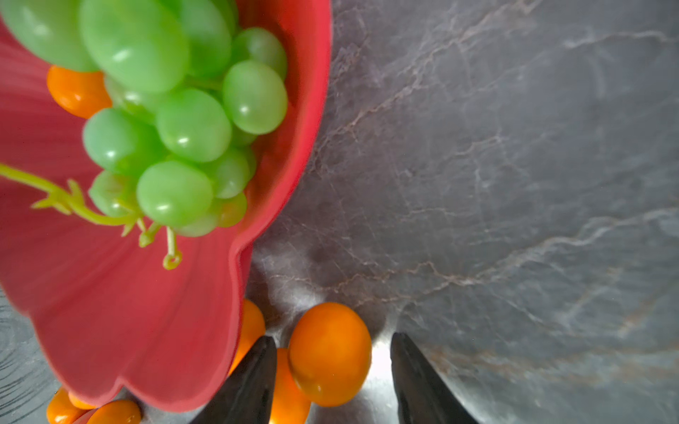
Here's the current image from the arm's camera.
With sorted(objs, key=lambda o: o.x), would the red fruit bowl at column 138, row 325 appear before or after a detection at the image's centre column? Before.
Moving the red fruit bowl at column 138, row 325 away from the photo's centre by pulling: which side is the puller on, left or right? Left.
